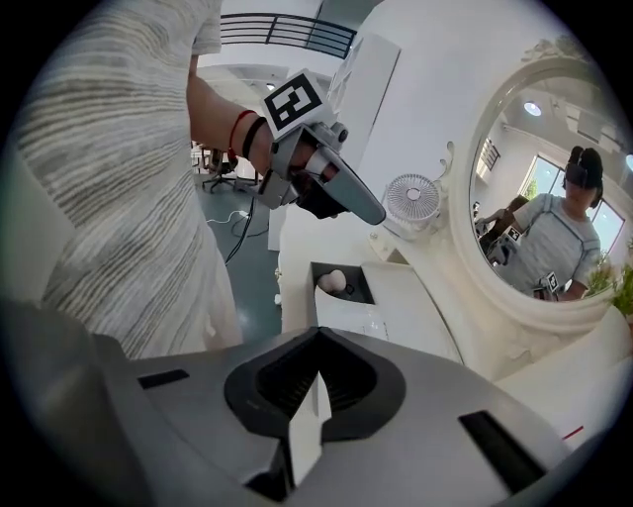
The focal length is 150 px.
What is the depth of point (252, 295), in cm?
108.2
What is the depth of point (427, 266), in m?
0.34
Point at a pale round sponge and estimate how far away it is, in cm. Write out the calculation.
Position in the image: (331, 281)
Endpoints: (324, 274), (342, 292)
Apparent size = sqrt((342 - 324)^2 + (292 - 274)^2) = 25 px
Physical size ≈ 4.7 cm
Distance from the camera = focal length * physical size / apparent size = 150 * 4.7 / 25 = 28.2 cm
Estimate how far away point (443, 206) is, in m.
0.34
